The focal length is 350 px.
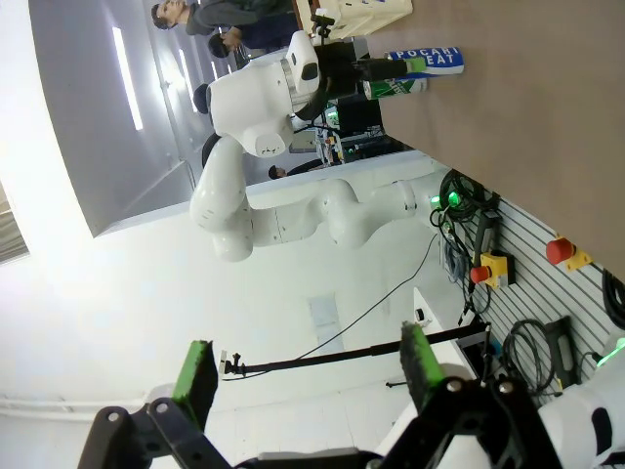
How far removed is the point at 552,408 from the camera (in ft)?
1.01

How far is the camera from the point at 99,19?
2154 millimetres

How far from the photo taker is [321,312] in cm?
231.9

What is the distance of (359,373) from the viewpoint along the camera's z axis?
2.68m

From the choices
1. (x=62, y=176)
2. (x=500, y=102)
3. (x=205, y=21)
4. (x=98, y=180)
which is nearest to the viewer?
(x=500, y=102)

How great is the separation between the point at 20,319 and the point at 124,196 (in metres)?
1.50

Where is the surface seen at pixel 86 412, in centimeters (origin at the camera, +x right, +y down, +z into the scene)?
(-227.1, 172.3, 269.3)

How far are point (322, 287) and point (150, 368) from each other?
1.55m

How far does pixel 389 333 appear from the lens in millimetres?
2412

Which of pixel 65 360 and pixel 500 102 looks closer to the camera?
pixel 500 102

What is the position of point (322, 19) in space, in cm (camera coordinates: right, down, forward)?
(1.6, -33.7, 45.6)

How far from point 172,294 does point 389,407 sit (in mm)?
1872

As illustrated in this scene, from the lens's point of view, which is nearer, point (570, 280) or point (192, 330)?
point (570, 280)

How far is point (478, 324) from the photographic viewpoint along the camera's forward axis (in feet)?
2.32

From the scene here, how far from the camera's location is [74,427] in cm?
269.4

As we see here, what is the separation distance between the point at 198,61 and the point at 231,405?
4.42m

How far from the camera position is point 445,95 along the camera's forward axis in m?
0.61

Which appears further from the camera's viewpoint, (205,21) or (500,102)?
(205,21)

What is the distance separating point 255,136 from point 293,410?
2.71m

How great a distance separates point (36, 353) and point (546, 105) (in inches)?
144.93

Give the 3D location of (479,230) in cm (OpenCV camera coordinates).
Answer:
(41.8, -2.8, 80.4)

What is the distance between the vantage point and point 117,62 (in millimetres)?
2509

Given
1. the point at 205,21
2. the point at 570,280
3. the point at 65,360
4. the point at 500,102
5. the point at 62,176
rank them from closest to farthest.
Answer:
1. the point at 500,102
2. the point at 570,280
3. the point at 205,21
4. the point at 62,176
5. the point at 65,360
